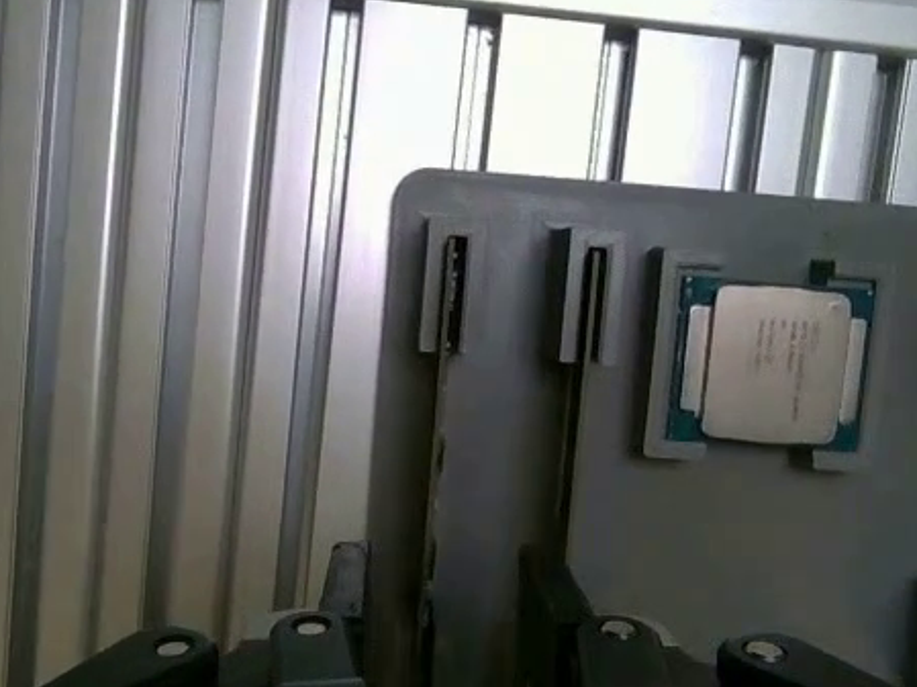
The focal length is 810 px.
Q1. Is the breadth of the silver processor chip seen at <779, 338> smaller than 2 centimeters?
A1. No.

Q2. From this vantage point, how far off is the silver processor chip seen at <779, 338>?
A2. Approx. 21.6 centimeters.

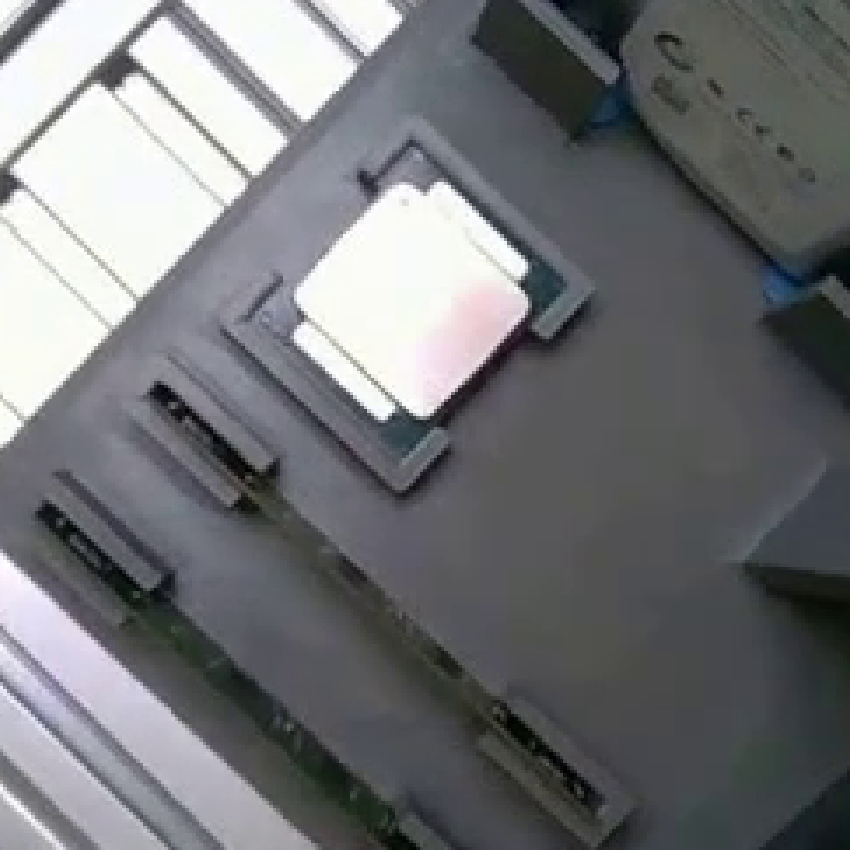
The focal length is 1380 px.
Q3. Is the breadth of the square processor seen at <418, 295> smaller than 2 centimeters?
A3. No.

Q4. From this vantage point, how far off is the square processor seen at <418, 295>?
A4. Approx. 30.7 centimeters.

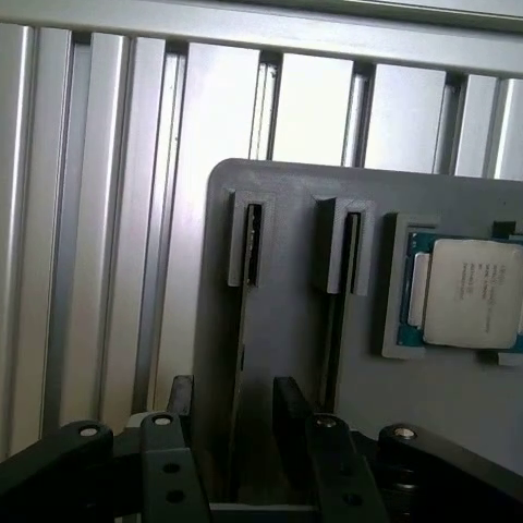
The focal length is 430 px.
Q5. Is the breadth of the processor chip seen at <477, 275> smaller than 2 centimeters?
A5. No.

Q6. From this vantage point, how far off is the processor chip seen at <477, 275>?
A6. Approx. 16.5 centimeters.

